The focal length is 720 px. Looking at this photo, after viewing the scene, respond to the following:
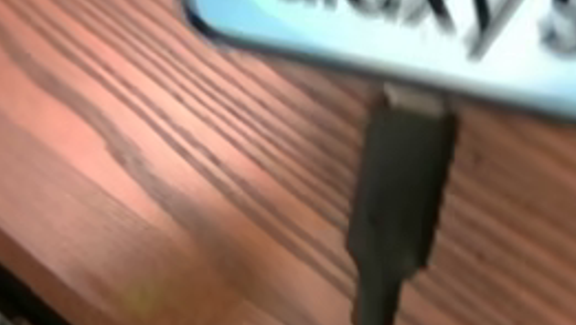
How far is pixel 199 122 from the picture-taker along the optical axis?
0.30 metres

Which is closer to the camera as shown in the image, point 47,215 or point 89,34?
point 89,34

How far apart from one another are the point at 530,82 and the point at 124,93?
0.26 metres

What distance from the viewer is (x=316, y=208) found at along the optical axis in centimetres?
28.3

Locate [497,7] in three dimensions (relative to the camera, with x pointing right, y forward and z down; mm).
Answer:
(25, 83, -18)

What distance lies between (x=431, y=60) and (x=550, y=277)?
17.8 cm

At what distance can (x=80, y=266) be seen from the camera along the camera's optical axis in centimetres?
36.0

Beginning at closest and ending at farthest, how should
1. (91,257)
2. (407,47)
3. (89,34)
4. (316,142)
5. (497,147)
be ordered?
(407,47), (497,147), (316,142), (89,34), (91,257)

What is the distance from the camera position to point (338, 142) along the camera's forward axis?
27.1 centimetres

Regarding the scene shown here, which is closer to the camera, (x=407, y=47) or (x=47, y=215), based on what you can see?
(x=407, y=47)

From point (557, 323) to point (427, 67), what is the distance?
0.612 ft

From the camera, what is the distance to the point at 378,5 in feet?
0.29

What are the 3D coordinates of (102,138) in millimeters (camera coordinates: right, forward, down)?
(-85, 332, -11)

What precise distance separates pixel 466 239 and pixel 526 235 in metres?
0.02

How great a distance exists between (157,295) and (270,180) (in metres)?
0.09

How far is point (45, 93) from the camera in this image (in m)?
0.34

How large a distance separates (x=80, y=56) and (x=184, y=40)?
0.06m

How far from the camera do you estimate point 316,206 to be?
283mm

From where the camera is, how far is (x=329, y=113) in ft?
0.89

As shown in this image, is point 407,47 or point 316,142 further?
point 316,142

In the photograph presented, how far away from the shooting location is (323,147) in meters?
0.28

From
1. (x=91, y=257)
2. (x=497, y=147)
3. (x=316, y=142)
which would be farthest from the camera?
(x=91, y=257)

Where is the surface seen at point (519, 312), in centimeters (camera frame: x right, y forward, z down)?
(8.2, 25.0, 5.3)
